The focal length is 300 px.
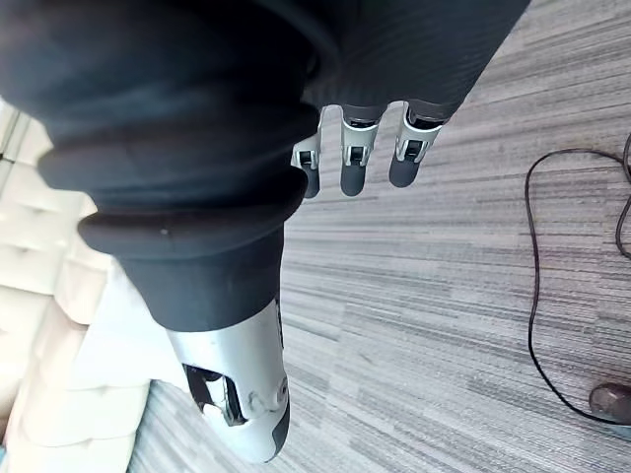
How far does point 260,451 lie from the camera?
0.084 meters

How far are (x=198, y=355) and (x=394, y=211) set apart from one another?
751mm

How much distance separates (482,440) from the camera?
0.537 meters

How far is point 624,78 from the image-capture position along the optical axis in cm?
51.7

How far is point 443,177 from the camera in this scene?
0.696m

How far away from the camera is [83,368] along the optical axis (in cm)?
102.9

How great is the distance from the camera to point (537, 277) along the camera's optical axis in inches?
21.41

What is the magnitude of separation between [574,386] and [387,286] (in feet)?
1.207

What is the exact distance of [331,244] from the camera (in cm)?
87.7

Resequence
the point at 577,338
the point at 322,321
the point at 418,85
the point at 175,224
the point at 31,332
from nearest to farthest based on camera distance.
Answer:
1. the point at 175,224
2. the point at 418,85
3. the point at 577,338
4. the point at 322,321
5. the point at 31,332

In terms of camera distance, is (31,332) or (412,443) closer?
(412,443)

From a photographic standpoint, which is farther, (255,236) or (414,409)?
(414,409)

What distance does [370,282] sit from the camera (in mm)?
760

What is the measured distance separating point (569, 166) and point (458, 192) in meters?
0.191

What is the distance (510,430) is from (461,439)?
8.7 centimetres

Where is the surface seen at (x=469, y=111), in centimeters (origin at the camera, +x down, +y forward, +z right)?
(-31.8, 69.6, 37.9)

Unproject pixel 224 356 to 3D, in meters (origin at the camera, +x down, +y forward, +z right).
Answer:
(0.025, 0.068, -0.019)

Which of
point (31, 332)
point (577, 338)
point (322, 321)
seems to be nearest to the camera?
point (577, 338)

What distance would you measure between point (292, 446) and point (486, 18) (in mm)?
932

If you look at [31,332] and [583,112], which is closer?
[583,112]

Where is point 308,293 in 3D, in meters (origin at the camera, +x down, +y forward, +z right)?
(0.135, 0.882, 0.001)

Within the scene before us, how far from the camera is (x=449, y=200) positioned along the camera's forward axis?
2.209 ft

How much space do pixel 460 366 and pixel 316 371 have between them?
0.359 m
